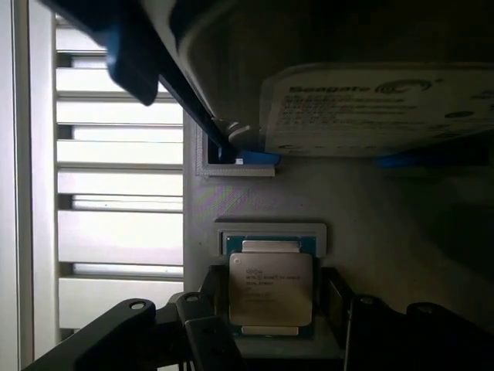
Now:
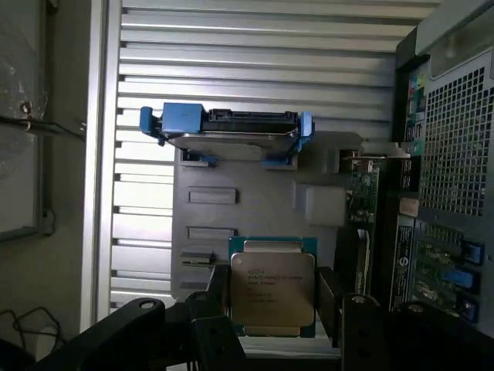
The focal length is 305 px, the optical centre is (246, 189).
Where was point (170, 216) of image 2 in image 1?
[178, 279]
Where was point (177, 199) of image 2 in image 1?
[192, 248]
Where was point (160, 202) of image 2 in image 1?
[157, 253]
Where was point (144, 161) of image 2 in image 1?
[119, 165]
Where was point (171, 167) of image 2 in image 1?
[177, 177]
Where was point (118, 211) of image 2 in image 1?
[70, 271]
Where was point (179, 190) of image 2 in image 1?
[196, 227]
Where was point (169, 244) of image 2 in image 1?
hidden
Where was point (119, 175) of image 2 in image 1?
[68, 196]
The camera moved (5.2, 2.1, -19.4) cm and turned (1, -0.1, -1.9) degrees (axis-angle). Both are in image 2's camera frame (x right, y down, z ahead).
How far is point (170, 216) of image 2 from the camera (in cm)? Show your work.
Match in image 1: (178, 279)
Lens distortion: small
With the camera's turn undone = (178, 279) rotated by (-1, 0.1, 1.9) degrees = (175, 282)
Parallax in y = 282 - 216 = 66 px
Pixels from centre = 282 - 189 = 93 px
Depth = (focal length · move down - pixels from centre · move ahead) / parallax = (305 · 2.1 - 93 · (-19.4)) / 66 = (640.5 - (-1804.2)) / 66 = 2444.7 / 66 = 37.0 cm
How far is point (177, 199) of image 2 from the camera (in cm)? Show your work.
Match in image 1: (192, 248)
Lens distortion: small
With the camera's turn undone = (192, 248) rotated by (-1, 0.1, 1.9) degrees = (190, 252)
Parallax in y = 252 - 199 = 53 px
Pixels from centre = 252 - 189 = 63 px
Depth = (focal length · move down - pixels from centre · move ahead) / parallax = (305 · 2.1 - 63 · (-19.4)) / 53 = (640.5 - (-1222.2)) / 53 = 1862.7 / 53 = 35.1 cm
